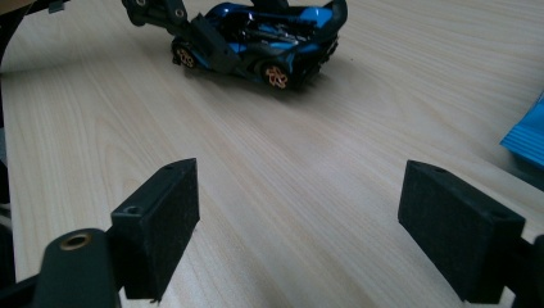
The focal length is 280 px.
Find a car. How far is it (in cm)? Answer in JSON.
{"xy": [275, 41], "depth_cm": 19.2}
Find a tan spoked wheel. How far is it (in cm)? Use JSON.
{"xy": [275, 75], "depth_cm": 19.4}
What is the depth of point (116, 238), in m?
0.063
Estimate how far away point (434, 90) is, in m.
0.196
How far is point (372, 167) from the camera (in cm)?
16.1
